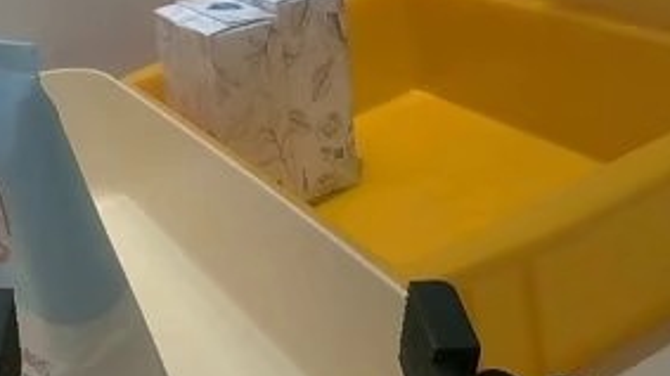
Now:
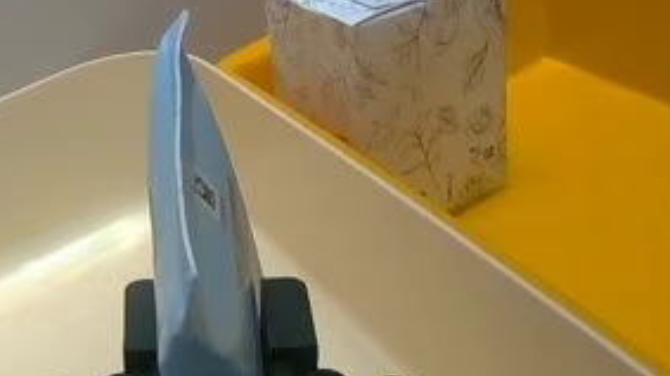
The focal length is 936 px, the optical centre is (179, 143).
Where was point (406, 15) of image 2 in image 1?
[254, 30]
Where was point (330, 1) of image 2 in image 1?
[199, 20]
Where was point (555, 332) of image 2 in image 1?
[315, 242]
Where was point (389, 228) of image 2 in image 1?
[224, 189]
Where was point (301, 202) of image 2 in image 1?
[173, 183]
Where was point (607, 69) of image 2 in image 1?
[458, 96]
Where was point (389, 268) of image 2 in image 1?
[227, 224]
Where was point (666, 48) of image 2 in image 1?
[495, 74]
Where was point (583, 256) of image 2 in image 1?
[408, 235]
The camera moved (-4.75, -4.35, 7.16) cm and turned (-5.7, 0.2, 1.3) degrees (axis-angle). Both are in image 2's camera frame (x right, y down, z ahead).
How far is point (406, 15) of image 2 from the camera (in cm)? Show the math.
Match in image 1: (254, 30)
Lens distortion: small
Without the rotation = (254, 30) rotated by (5.7, -0.2, -1.3) degrees = (248, -68)
Shift in x = 248 - 406 = -158 px
Pixels from centre = 248 - 179 = 69 px
Depth = (focal length * move right - pixels from centre * move ahead) / shift = (936 * (-4.75) - 69 * 7.16) / (-158) = (-4446 - 494.04) / (-158) = -4940.04 / (-158) = 31.3 cm
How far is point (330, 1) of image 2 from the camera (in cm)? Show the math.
Match in image 1: (199, 20)
Lens distortion: small
Without the rotation = (199, 20) rotated by (5.7, -0.2, -1.3) degrees = (192, -77)
Shift in x = 192 - 330 = -138 px
Pixels from centre = 192 - 179 = 13 px
Depth = (focal length * move right - pixels from centre * move ahead) / shift = (936 * (-4.75) - 13 * 7.16) / (-138) = (-4446 - 93.08) / (-138) = -4539.08 / (-138) = 32.9 cm
